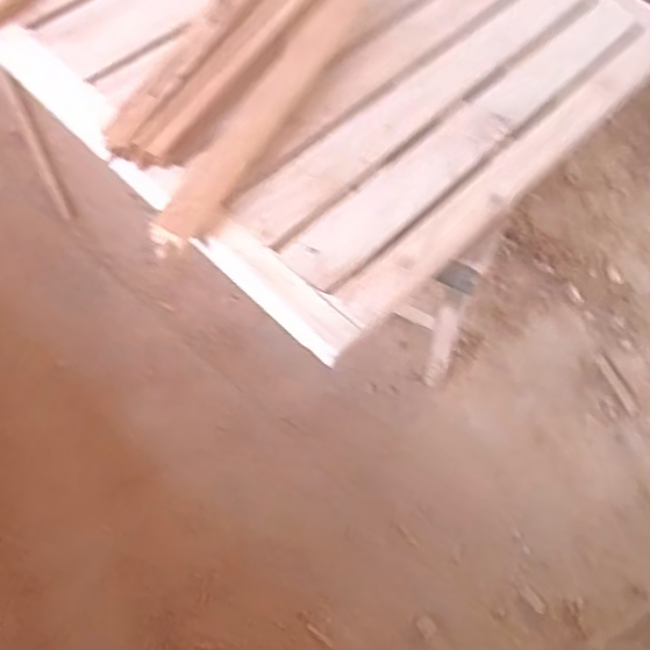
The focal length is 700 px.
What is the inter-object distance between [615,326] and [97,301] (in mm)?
1249

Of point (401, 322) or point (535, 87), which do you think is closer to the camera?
point (535, 87)

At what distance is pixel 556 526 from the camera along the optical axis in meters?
1.531

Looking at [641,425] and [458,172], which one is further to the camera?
[641,425]

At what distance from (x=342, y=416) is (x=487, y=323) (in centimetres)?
44.6

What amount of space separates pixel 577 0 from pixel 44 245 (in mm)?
1275

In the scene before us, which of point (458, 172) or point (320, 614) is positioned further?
point (320, 614)

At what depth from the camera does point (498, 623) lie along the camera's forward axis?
4.591 feet

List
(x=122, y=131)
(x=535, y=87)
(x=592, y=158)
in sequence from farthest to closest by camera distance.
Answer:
1. (x=592, y=158)
2. (x=535, y=87)
3. (x=122, y=131)

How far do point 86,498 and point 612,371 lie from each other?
1226mm

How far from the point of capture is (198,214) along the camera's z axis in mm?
1056

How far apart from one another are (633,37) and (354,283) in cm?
79.2

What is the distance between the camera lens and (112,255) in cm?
165.9

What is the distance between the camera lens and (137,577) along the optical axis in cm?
133.6

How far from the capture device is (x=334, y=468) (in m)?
1.521

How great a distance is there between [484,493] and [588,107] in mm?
814

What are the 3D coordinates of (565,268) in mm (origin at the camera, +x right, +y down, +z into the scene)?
(596, -138, 1786)

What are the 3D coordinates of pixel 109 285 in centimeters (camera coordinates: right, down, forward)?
(-51.2, -9.1, 162.3)

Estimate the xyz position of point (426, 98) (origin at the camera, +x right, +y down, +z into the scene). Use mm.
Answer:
(179, -406, 1284)

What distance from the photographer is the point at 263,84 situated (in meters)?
1.182

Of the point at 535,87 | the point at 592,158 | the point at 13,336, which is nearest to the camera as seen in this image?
the point at 535,87

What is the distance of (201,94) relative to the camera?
115.7cm

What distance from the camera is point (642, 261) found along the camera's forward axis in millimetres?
1907
